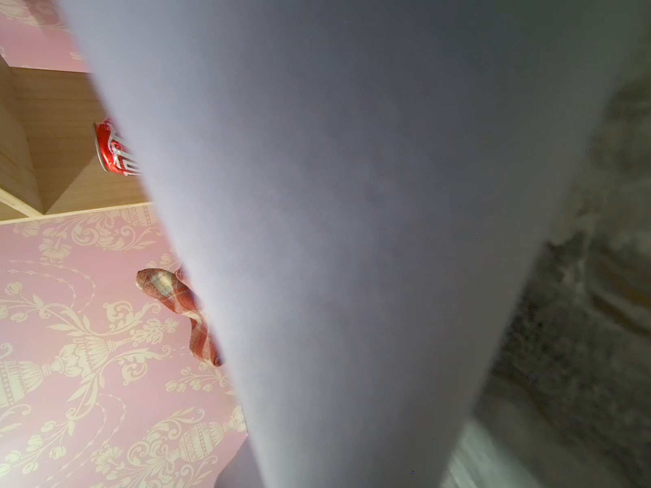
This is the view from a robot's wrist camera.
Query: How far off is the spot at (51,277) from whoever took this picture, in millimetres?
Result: 631 millimetres.
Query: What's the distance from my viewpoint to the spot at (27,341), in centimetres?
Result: 60.9 centimetres.
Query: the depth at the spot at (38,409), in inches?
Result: 24.0 inches.
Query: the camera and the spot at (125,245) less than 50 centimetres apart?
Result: No.
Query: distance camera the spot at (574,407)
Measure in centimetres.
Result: 5.9 centimetres.
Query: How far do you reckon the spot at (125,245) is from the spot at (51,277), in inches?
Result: 5.3 inches.
